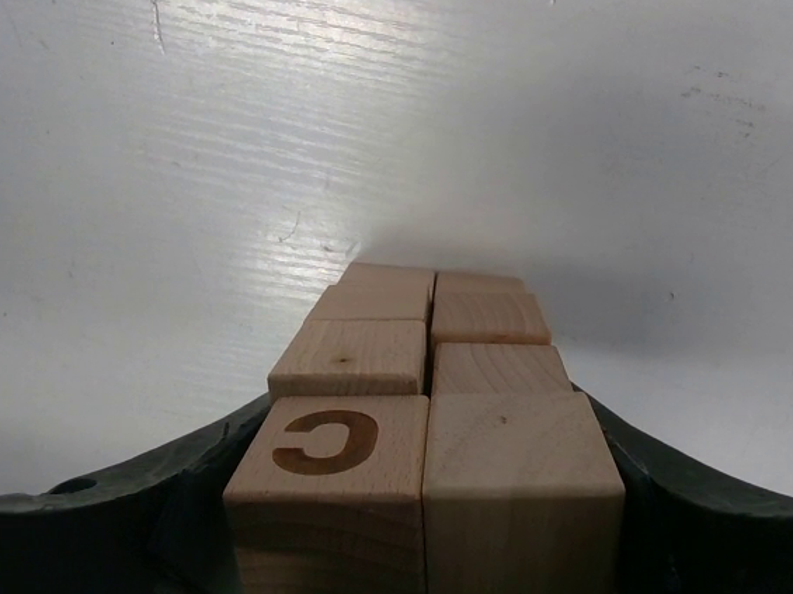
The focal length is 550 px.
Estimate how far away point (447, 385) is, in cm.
11.1
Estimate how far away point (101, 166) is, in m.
0.179
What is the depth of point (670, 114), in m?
0.170
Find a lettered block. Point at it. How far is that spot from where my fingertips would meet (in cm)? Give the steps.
Where the fingertips would meet: pixel (431, 391), depth ≈ 14.9 cm
Lettered block: pixel (334, 357), depth ≈ 11.4 cm
Ahead = object depth - fingertip depth = 11.4 - 14.9 = -3.5 cm
Right of the fingertips ≈ -1.9 cm
Down from the fingertips ≈ -1.1 cm
Distance = √(ahead² + right² + down²) = √((-3.5)² + (-1.9)² + (-1.1)²) = 4.1 cm
